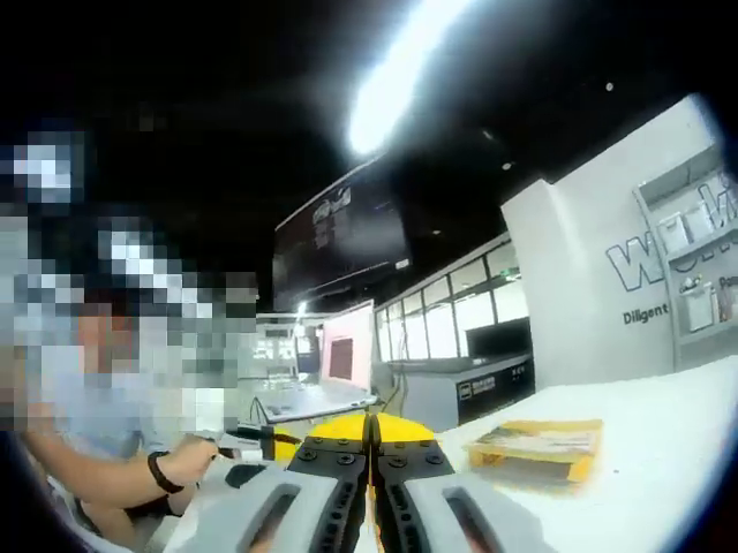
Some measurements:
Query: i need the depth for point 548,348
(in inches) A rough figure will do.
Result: 80 inches
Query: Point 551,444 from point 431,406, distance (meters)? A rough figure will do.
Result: 2.16 meters
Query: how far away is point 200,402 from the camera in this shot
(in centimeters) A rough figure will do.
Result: 24 centimeters
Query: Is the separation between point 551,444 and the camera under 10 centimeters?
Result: no
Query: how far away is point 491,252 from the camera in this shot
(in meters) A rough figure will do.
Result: 3.59 meters
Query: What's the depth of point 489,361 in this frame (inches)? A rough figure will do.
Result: 88 inches
